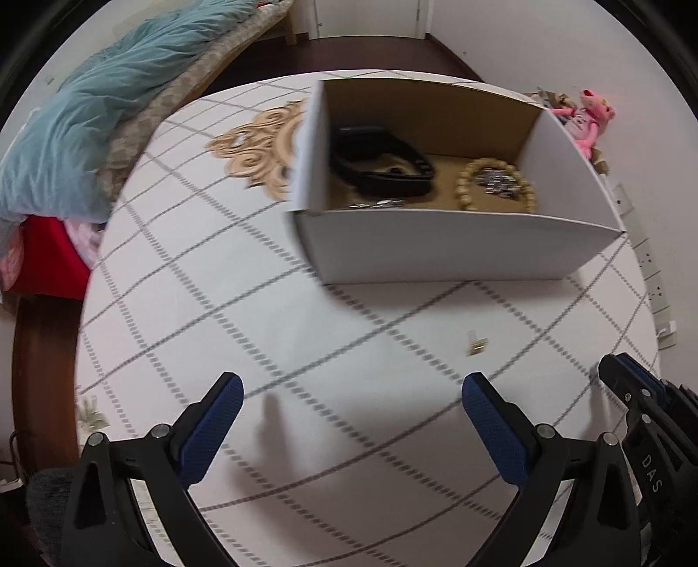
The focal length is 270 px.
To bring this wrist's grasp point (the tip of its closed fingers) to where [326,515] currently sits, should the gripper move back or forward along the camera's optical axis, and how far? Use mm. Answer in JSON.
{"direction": "back", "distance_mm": 18}

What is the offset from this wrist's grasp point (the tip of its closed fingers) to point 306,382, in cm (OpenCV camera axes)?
(-2.4, 1.2, 1.0)

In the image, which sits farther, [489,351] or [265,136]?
[265,136]

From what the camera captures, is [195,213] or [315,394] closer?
[315,394]

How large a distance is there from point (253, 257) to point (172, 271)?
68mm

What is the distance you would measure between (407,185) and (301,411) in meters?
0.156

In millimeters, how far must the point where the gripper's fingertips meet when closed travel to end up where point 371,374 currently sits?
17

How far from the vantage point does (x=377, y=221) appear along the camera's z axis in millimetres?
97

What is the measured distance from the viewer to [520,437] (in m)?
0.062

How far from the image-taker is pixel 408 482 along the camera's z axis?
0.119m

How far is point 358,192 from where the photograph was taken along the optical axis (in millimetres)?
178

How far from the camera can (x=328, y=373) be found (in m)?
0.142

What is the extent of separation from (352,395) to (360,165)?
161mm

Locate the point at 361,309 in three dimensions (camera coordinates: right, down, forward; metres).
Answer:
(0.007, 0.008, 0.154)

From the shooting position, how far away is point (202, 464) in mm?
66

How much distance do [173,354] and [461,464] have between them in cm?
19.0

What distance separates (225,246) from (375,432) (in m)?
0.155

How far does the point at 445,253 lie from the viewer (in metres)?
0.123

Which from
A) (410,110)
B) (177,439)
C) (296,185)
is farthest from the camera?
(410,110)

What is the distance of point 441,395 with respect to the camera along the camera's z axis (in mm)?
135

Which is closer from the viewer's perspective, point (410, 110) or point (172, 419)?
point (172, 419)

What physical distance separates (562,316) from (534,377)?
0.052 m

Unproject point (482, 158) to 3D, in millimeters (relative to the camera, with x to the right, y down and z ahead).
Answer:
(111, -116, 184)

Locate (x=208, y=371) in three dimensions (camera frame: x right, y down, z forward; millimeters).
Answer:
(-86, 46, 143)

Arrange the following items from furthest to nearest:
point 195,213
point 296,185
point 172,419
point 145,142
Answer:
point 145,142
point 195,213
point 172,419
point 296,185

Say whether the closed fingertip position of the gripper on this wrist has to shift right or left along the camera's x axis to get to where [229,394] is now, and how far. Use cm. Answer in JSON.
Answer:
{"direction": "left", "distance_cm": 5.0}

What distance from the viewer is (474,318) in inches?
5.90
